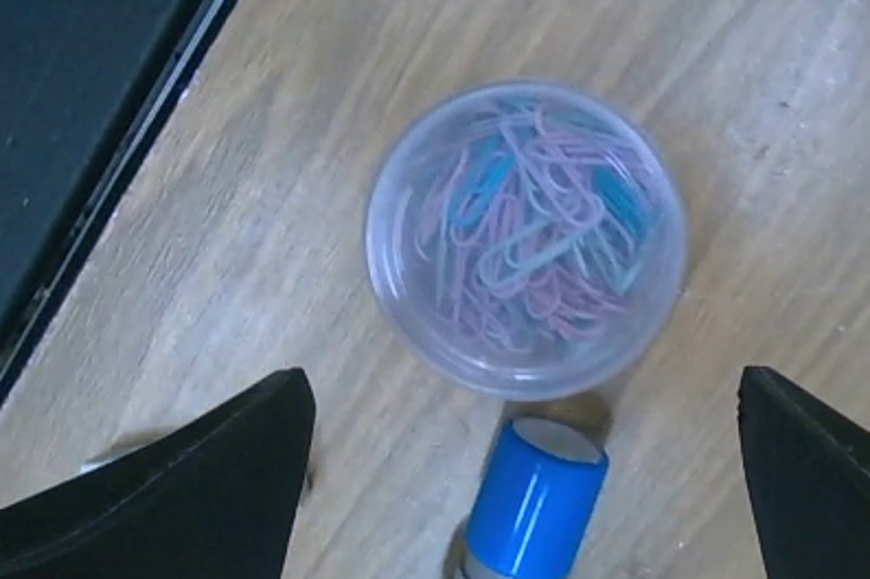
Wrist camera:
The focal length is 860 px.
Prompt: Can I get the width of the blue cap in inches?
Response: 1.0 in

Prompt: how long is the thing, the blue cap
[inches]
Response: 1.5 in

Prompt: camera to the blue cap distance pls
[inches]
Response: 7.6 in

